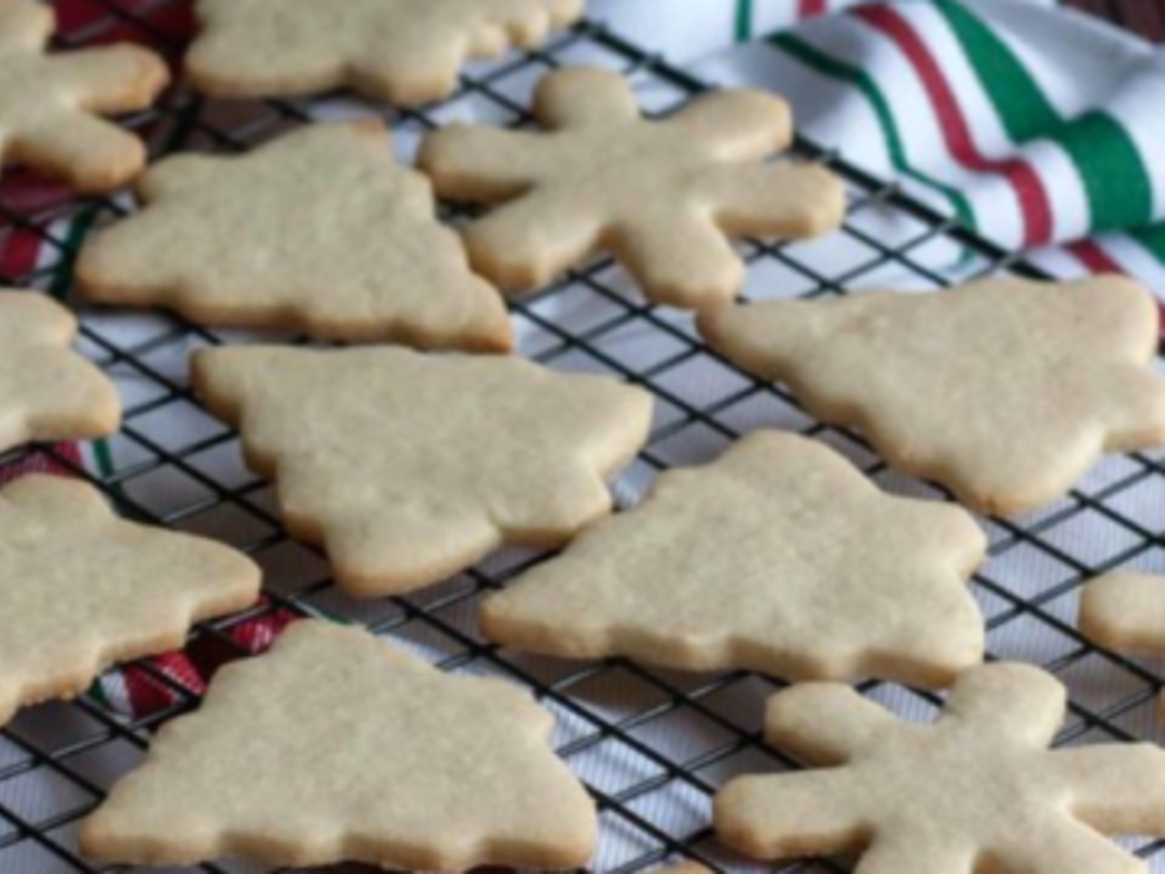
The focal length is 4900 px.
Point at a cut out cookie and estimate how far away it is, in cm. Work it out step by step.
Location: (762, 587)
Opposite edges: (483, 606), (975, 568)
Size in the image = sqrt((975 - 483)^2 + (606 - 568)^2) = 493 px
True size ≈ 8.3 cm
Depth = focal length * true size / size in the image = 4900 * 8.3 / 493 = 82.5 cm
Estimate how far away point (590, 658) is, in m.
0.819
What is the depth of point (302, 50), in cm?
96.9
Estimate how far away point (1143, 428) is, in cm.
86.7
